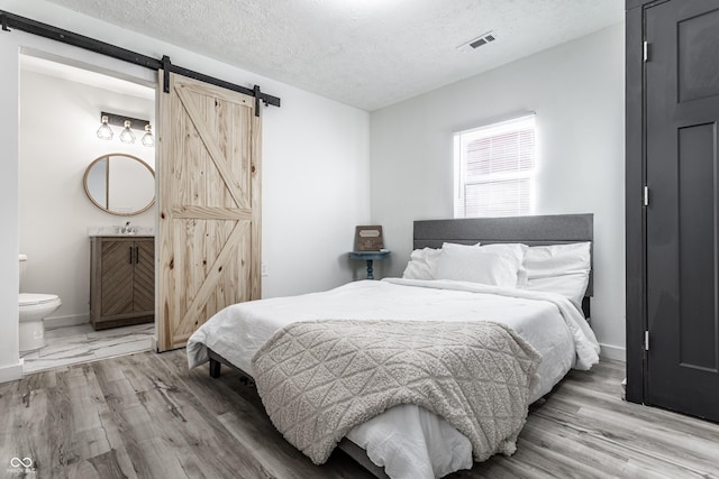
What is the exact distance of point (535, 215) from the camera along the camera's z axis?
3244mm

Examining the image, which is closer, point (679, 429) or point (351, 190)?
point (679, 429)

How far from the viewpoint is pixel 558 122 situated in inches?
124

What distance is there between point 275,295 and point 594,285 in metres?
3.02

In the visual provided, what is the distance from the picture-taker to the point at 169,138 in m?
3.09

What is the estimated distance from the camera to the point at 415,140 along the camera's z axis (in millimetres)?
4273

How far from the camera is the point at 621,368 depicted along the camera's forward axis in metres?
2.68

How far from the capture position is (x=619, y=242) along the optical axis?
284 cm

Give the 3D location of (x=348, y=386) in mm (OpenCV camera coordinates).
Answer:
(-42, 579, 1412)

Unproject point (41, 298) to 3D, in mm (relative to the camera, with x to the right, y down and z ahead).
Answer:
(-2717, 508, 3061)

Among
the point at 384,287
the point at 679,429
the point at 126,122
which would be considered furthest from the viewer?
the point at 126,122

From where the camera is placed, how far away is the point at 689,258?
76.3 inches

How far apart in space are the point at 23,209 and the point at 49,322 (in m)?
1.23

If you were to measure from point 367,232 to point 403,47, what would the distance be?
6.99ft

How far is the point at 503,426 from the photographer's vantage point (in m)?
1.51

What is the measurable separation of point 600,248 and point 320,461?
274 centimetres

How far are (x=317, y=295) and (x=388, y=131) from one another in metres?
2.72

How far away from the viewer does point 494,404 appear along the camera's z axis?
150cm

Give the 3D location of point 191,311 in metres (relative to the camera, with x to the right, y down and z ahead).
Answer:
(-1.52, 0.65, 3.25)

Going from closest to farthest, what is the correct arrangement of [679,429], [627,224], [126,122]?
[679,429] < [627,224] < [126,122]

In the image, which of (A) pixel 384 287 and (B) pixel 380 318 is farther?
(A) pixel 384 287

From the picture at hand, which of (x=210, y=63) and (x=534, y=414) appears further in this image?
(x=210, y=63)

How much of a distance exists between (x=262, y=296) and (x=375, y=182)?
82.2 inches
